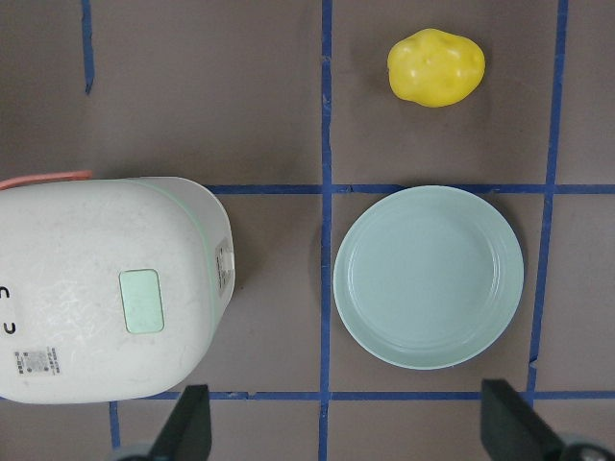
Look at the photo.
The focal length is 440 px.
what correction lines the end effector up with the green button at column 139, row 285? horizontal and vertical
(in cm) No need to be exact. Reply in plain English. 13 cm left and 1 cm up, then it's aligned.
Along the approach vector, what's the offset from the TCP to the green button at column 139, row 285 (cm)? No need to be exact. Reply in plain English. About 15 cm along the axis.
